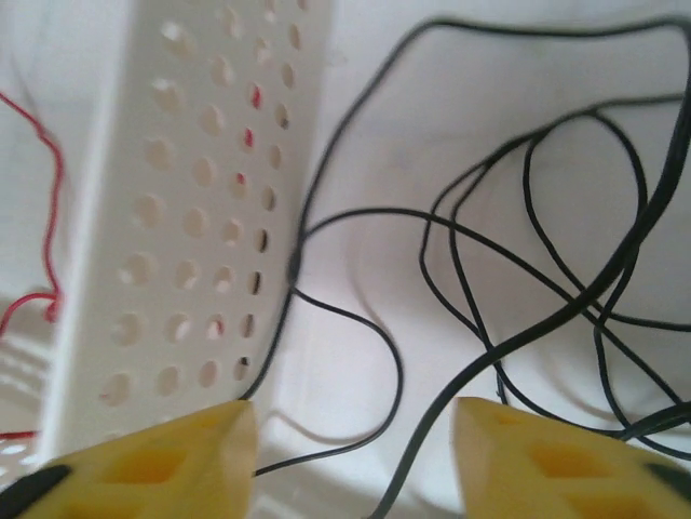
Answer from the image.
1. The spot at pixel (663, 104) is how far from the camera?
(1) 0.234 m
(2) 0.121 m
(2) 0.121 m
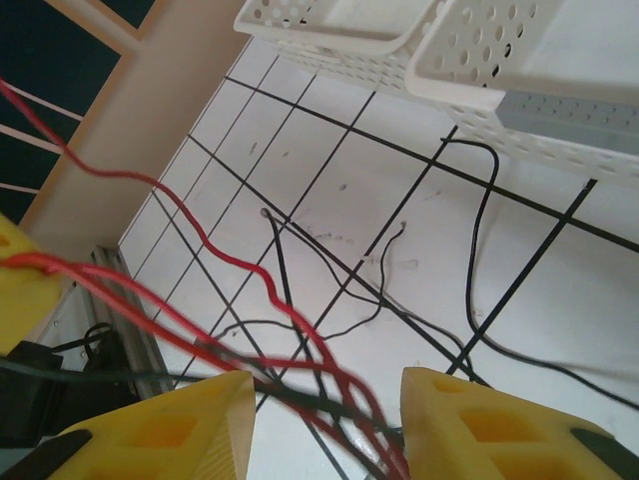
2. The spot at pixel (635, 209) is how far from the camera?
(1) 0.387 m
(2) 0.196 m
(2) 0.196 m
